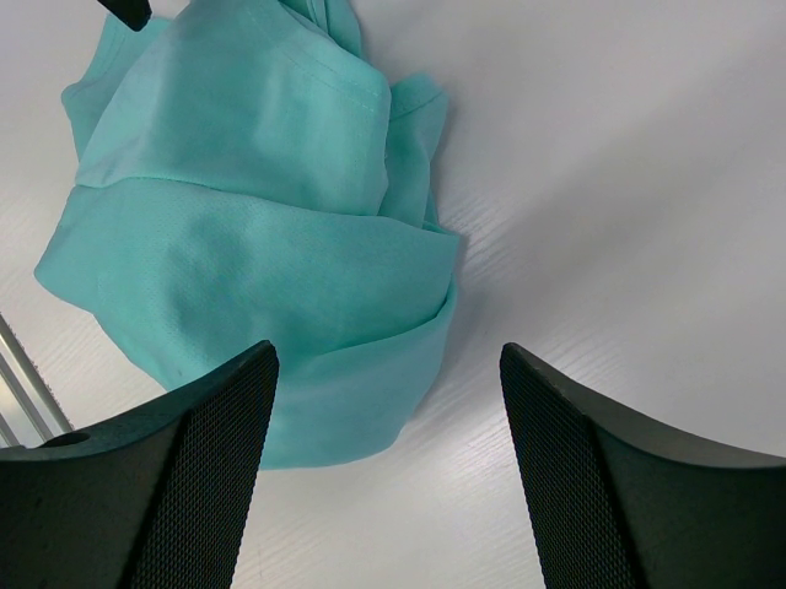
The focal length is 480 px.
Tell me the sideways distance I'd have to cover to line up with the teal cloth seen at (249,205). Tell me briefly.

My estimate is 0.052 m to the left.

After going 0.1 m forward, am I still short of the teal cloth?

no

